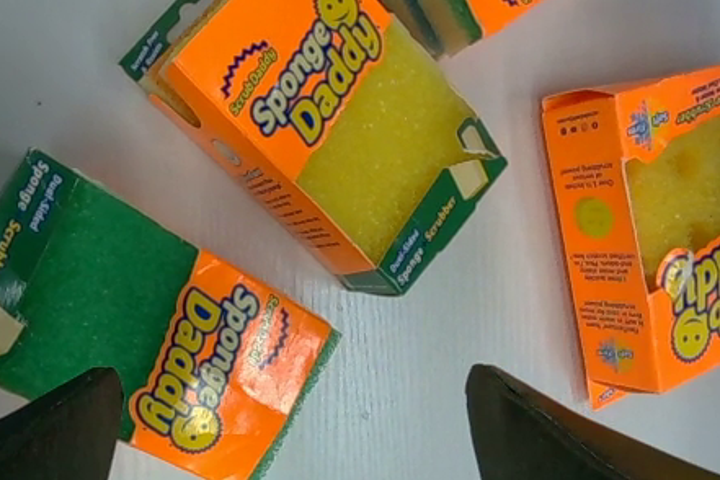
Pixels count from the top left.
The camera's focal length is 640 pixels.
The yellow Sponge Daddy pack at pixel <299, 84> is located 0.112 m from the end effector's fingertips.
